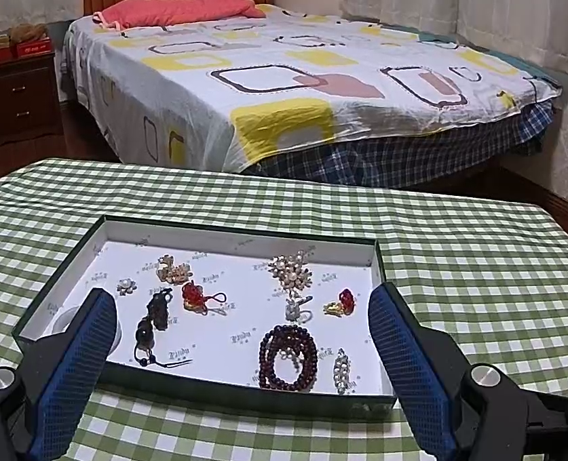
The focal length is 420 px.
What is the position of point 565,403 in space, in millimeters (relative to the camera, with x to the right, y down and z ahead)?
(68, 43, 76)

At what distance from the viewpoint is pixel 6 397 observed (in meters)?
0.067

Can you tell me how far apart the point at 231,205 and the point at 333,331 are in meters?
0.289

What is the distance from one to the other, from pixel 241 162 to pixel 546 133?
4.909ft

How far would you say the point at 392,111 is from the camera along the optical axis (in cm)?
90.6

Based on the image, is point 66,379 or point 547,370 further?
point 547,370

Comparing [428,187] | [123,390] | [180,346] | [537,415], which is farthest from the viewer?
[428,187]

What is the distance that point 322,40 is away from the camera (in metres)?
1.522

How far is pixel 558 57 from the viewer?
129.8 centimetres

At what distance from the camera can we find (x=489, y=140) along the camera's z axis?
1219 millimetres

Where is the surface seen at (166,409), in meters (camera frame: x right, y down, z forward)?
(-0.093, 0.151, 0.313)

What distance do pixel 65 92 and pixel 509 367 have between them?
270.6cm

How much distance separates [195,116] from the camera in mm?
791

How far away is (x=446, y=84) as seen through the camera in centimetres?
116.3

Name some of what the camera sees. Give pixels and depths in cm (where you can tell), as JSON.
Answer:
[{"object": "shallow dark-green tray", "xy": [211, 384], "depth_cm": 30.0}, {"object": "dark cord pendant", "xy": [151, 323]}, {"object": "pearl brooch", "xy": [290, 267], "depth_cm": 46.8}, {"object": "red knot charm", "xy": [195, 296], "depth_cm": 42.1}, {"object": "crystal clip", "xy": [341, 371], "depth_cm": 34.8}]

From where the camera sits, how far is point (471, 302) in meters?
0.436

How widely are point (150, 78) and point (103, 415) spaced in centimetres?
89.6

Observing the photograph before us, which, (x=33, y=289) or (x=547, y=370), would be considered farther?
(x=33, y=289)
